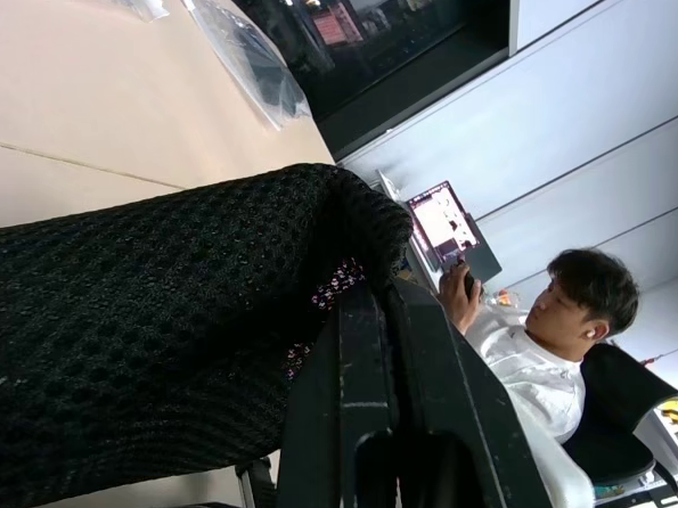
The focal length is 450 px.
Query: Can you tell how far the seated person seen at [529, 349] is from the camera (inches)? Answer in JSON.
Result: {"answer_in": 40.7}
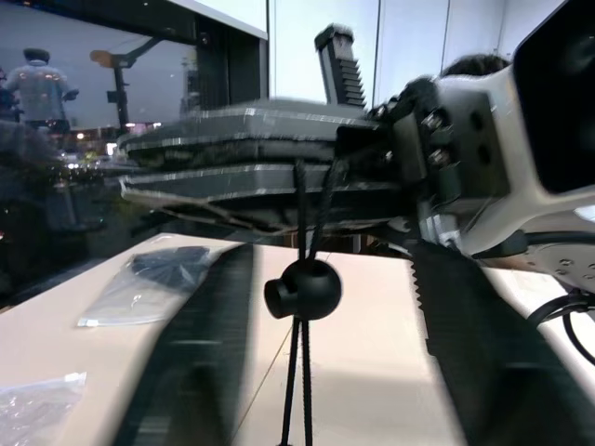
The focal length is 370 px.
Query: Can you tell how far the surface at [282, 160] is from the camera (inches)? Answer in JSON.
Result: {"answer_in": 3.6}
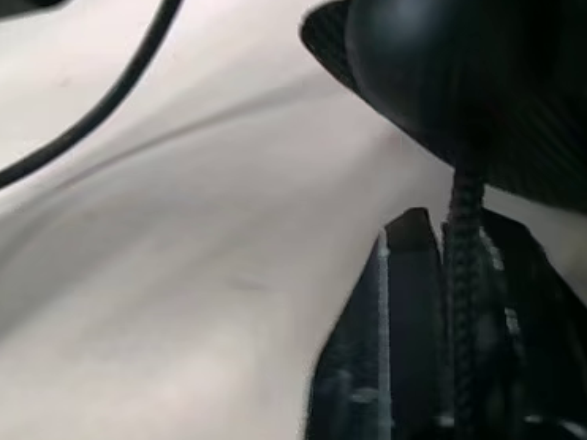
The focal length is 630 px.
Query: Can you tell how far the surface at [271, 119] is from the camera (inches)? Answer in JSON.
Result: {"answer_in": 7.9}
